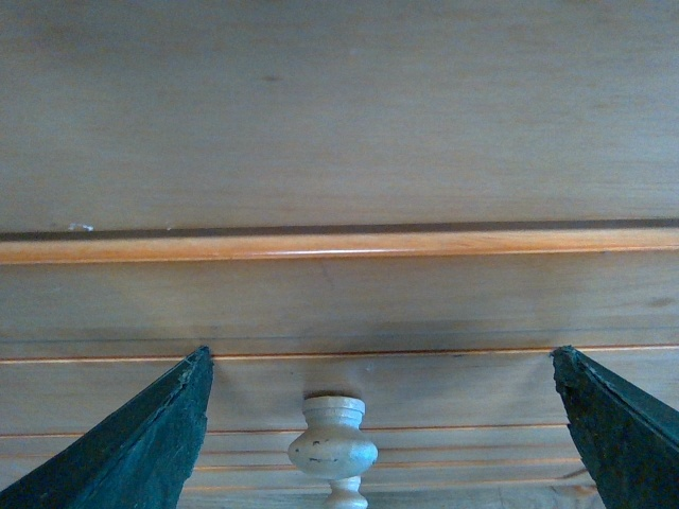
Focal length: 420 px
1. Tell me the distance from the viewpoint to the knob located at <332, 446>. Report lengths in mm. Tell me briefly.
111 mm, roughly.
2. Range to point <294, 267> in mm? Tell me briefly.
Estimated at 71 mm.
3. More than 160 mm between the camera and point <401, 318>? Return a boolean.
false
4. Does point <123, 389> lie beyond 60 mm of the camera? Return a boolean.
true
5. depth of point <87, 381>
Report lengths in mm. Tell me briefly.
Somewhere near 109 mm.
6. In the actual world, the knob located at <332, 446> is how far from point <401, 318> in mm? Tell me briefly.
Looks like 48 mm.
